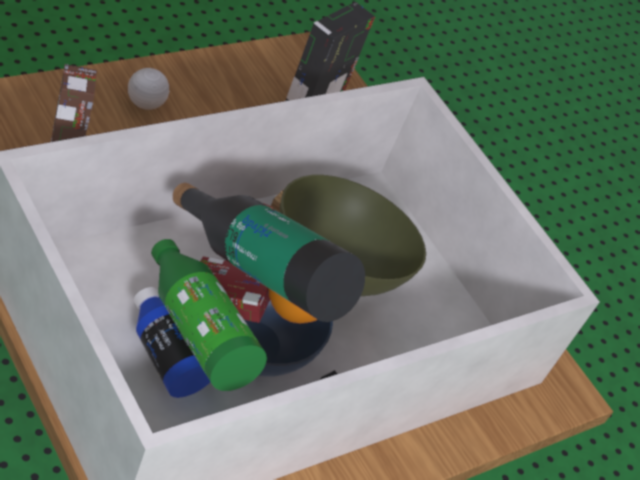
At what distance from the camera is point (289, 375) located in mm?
1489

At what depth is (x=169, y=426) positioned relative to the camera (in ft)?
4.57

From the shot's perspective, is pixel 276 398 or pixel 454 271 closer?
pixel 276 398

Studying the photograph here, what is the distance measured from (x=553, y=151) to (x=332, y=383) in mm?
2321

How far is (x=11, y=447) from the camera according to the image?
94.01 inches

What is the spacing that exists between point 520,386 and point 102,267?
1.782 ft

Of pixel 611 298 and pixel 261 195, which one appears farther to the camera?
pixel 611 298

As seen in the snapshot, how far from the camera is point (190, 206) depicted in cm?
144.8

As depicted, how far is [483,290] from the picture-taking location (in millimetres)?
1639

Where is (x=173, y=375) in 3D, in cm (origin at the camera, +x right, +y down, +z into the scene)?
(-16.3, 15.1, 138.4)

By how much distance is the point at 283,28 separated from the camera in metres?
3.50

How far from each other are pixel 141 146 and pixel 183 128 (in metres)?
0.06

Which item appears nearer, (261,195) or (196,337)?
(196,337)

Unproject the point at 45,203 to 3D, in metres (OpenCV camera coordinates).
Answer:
(-0.320, -0.043, 1.451)

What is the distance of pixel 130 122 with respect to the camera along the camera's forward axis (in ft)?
5.58

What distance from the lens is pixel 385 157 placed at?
175.4cm

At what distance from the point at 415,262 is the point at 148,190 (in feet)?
1.12
